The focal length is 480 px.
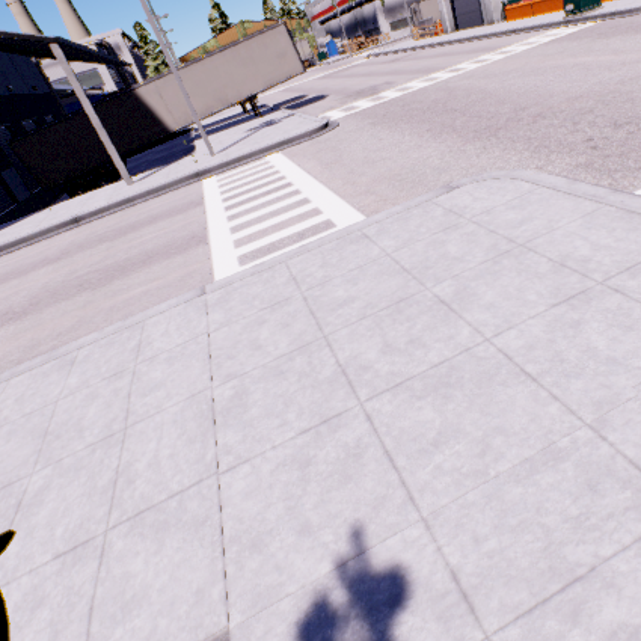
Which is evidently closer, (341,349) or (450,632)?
(450,632)

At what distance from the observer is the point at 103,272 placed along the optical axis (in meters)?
11.3

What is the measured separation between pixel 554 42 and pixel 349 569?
23775 millimetres

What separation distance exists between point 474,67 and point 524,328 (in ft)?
68.6

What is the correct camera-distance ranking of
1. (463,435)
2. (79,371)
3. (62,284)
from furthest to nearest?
(62,284) > (79,371) > (463,435)

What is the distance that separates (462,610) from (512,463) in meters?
0.93

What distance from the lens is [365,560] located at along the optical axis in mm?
2998

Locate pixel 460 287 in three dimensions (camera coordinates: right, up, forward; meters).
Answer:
(1.53, 0.37, 5.05)

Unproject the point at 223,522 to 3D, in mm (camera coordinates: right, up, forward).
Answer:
(-644, -1393, 3673)

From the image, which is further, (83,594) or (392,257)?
(392,257)

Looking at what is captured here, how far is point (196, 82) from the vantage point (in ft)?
84.7

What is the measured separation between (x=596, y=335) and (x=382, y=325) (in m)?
2.06

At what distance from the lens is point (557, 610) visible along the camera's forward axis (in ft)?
7.77

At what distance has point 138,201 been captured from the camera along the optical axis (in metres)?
17.3

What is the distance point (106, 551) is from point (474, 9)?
46668 mm

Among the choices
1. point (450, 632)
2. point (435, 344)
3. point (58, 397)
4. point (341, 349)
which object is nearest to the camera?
point (450, 632)

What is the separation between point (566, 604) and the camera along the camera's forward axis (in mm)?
2370

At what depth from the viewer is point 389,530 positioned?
3.09 meters

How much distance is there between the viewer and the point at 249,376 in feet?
16.8

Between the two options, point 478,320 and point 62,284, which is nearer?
point 478,320

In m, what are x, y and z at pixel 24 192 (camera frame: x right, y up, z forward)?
(-14.59, 6.60, 25.88)

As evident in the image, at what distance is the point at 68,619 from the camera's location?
352 centimetres

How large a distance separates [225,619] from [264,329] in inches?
127
